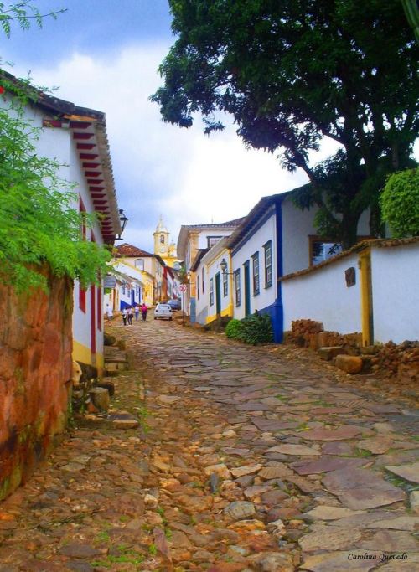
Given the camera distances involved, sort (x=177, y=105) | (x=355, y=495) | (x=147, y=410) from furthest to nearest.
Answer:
(x=177, y=105)
(x=147, y=410)
(x=355, y=495)

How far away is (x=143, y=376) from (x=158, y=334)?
503 inches

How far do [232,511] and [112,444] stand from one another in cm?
180

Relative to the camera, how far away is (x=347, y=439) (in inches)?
245

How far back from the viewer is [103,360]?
12586 millimetres

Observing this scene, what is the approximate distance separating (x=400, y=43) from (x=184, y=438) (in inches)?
443

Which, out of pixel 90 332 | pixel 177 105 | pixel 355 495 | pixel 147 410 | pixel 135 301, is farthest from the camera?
pixel 135 301

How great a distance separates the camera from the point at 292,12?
14.1 meters

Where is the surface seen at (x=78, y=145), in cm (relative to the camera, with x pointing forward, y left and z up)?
(880, 204, 219)

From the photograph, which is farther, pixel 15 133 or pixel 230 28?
pixel 230 28

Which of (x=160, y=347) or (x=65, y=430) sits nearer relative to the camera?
(x=65, y=430)

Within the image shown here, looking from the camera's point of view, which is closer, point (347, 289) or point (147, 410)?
point (147, 410)

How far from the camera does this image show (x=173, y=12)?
15.9 m

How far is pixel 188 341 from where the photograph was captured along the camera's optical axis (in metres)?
19.5

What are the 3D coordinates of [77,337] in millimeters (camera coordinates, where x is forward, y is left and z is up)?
(8859, 2064, -799)

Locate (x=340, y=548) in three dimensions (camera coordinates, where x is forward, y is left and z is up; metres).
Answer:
(3.66, -0.85, -1.70)

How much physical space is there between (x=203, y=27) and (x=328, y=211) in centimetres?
596

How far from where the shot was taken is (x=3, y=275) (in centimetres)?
378

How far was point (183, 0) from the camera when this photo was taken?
1505cm

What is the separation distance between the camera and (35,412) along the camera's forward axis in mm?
4617

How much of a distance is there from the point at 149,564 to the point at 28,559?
2.38 ft

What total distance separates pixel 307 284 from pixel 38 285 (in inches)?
451

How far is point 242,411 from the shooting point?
312 inches
